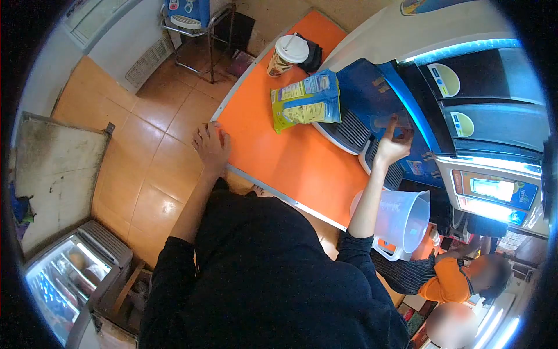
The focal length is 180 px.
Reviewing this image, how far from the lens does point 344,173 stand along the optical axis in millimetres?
631

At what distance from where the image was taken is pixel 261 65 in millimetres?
488

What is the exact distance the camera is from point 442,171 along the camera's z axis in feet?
1.008

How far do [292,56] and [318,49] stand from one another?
286mm

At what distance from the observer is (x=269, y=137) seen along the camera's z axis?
0.535 m

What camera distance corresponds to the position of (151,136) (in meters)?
1.033

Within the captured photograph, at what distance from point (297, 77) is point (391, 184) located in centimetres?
55.1

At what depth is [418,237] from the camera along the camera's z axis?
1.632 ft

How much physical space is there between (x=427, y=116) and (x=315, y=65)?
1.512ft

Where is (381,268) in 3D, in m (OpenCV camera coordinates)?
(0.679, 0.601, 0.973)

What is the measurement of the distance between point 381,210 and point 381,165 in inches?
8.70

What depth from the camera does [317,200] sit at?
610 mm

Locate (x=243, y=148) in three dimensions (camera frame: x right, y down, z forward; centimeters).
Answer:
(-11.4, -9.7, 52.1)

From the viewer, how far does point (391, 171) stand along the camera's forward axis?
62.5 centimetres

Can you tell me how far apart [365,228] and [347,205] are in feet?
0.871

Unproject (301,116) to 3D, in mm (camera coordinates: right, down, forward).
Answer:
(49, -166, 440)

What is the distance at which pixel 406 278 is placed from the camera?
0.822 m

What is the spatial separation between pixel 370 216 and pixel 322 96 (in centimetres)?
31.6
